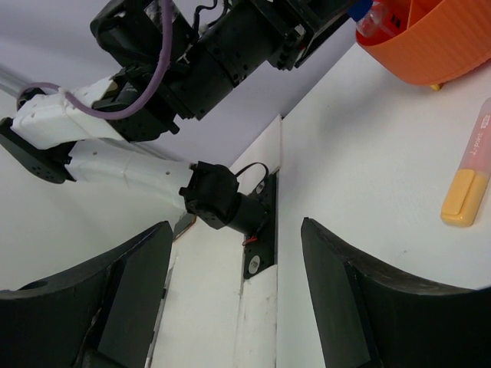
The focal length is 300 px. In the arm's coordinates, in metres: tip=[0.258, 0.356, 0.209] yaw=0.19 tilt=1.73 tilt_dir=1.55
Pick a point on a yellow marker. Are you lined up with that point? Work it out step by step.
Yellow marker: pixel (468, 188)
Where the gripper would land, going straight down: (449, 343)
Error right in the picture ≈ 0.081 m
Error up in the picture ≈ 0.082 m
Picture right, in the arm's axes = (cos(yaw), sin(yaw)) = (cos(0.19), sin(0.19)) = (0.982, 0.189)
Picture up, in the arm's axes = (-sin(yaw), cos(yaw)) = (-0.189, 0.982)
Move = error right * picture right + error up * picture up = 0.081 * (0.982, 0.189) + 0.082 * (-0.189, 0.982) = (0.064, 0.096) m
Target = tip + move = (0.258, 0.356) + (0.064, 0.096) = (0.322, 0.452) m
Length of the move = sqrt(0.064^2 + 0.096^2) = 0.115 m
Lined up (within 0.02 m)? 0.115 >= 0.02, so no
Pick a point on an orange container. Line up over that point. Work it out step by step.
Orange container: pixel (446, 41)
Where the gripper would land, going straight down: (449, 343)
Error right in the picture ≈ 0.155 m
Error up in the picture ≈ 0.179 m
Picture right, in the arm's axes = (cos(yaw), sin(yaw)) = (cos(0.19), sin(0.19)) = (0.982, 0.189)
Picture up, in the arm's axes = (-sin(yaw), cos(yaw)) = (-0.189, 0.982)
Move = error right * picture right + error up * picture up = 0.155 * (0.982, 0.189) + 0.179 * (-0.189, 0.982) = (0.118, 0.205) m
Target = tip + move = (0.258, 0.356) + (0.118, 0.205) = (0.376, 0.561) m
Length of the move = sqrt(0.118^2 + 0.205^2) = 0.237 m
Lined up before the move (within 0.02 m)? 0.237 >= 0.02, so no
